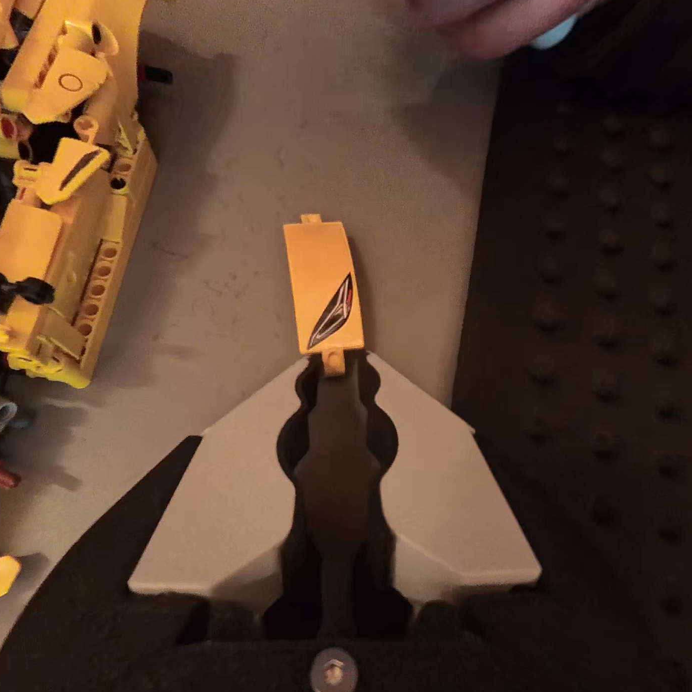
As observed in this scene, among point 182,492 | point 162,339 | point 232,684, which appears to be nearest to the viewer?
point 232,684

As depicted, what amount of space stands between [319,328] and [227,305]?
4.0 cm

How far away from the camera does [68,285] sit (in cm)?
12.8

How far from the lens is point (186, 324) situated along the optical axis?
156 mm

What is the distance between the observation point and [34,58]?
133 millimetres

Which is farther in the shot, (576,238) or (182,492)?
(576,238)

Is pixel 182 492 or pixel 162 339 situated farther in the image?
pixel 162 339

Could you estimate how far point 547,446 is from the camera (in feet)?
0.44

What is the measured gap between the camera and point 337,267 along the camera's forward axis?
15.9cm

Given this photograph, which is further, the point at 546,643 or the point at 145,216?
the point at 145,216

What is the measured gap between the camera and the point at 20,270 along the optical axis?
0.12 meters

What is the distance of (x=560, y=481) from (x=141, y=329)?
0.523 ft

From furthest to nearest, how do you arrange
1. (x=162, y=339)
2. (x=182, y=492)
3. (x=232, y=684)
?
1. (x=162, y=339)
2. (x=182, y=492)
3. (x=232, y=684)

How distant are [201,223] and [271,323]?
53mm

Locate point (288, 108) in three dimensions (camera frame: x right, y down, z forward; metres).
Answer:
(-0.028, -0.110, 0.206)

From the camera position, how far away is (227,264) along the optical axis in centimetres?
16.9

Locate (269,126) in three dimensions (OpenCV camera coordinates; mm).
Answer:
(-36, -99, 200)

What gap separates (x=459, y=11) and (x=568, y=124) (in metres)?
0.07

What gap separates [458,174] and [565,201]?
0.05m

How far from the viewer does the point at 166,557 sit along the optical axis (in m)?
0.06

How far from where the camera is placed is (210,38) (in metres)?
0.22

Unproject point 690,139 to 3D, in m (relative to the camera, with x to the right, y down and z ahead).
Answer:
(0.158, -0.093, 0.199)

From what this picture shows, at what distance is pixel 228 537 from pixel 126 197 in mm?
140
